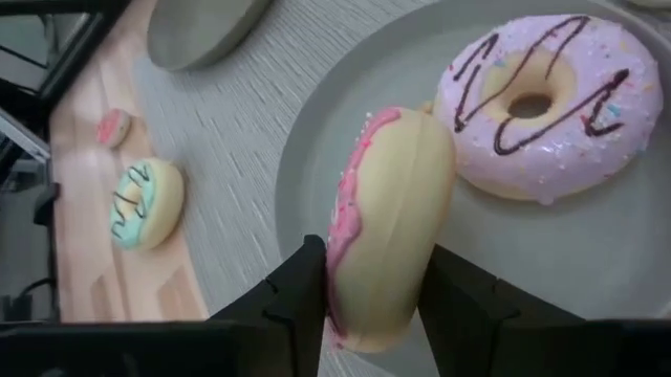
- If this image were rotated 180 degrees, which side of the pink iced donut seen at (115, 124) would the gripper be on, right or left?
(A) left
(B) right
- A
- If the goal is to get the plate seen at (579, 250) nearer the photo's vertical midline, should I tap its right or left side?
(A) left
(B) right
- B
